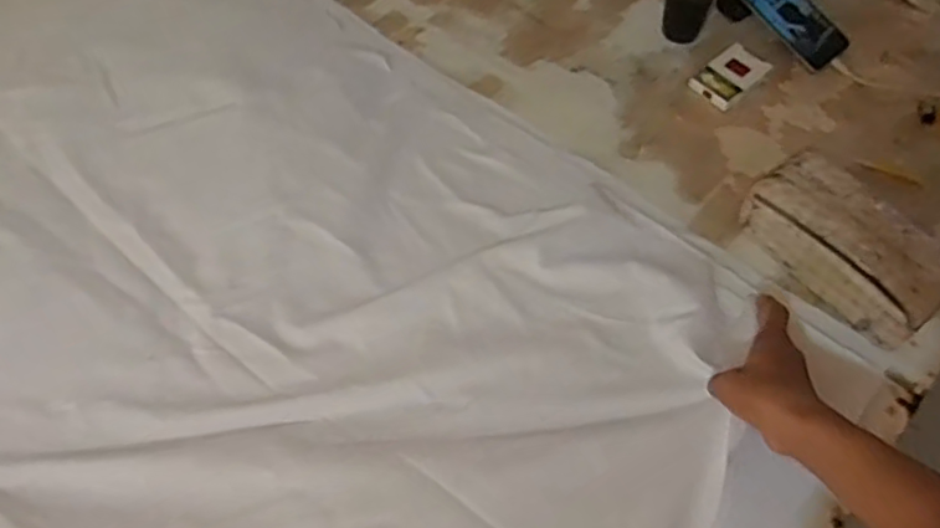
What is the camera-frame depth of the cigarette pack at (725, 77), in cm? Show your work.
Opposite edges: (703, 98), (755, 55)
Real span across the view ~ 8.3 cm
Span in the image = sqrt((755 - 703)**2 + (98 - 55)**2) = 67 px
Focal length ~ 720 px
Distance from the camera = focal length * real span / span in the image = 720 * 8.3 / 67 = 89.2 cm
